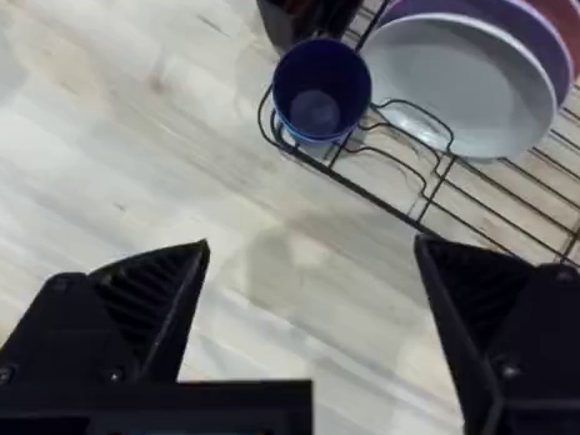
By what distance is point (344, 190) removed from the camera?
0.487m

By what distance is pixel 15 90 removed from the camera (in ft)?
1.542

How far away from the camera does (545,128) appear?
37.4 centimetres

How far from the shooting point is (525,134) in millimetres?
403

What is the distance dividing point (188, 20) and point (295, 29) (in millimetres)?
153

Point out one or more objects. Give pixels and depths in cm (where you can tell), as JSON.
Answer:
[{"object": "navy cup", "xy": [320, 94], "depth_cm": 45.8}, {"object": "black wire rack", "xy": [488, 206]}]

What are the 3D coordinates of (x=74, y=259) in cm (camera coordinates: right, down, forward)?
(-22.1, 4.3, 47.8)

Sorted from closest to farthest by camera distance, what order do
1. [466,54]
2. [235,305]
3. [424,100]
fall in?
[466,54] < [424,100] < [235,305]

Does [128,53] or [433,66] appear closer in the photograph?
[433,66]

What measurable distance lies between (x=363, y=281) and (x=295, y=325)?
0.086 m

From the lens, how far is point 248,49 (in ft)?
1.569

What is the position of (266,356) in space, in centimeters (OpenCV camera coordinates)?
(-2.4, 14.8, 48.9)

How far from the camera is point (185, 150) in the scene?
479mm

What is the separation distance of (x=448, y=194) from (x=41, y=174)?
16.74 inches

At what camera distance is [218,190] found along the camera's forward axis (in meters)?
0.482

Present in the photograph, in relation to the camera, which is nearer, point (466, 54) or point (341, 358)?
point (466, 54)

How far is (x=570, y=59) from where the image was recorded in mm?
337

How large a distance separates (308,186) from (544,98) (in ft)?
0.765
